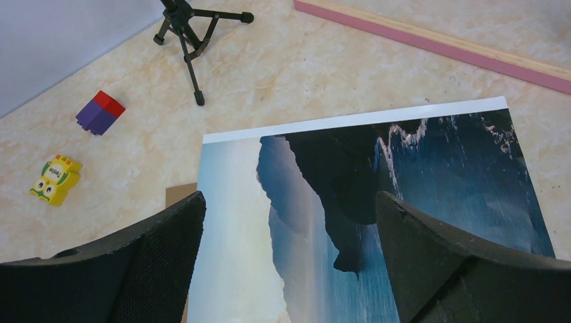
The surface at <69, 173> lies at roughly 43.2 cm from the camera.
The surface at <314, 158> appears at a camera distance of 37.5 cm.
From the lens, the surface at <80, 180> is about 44.3 cm away.
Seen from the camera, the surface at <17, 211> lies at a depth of 44.8 cm.
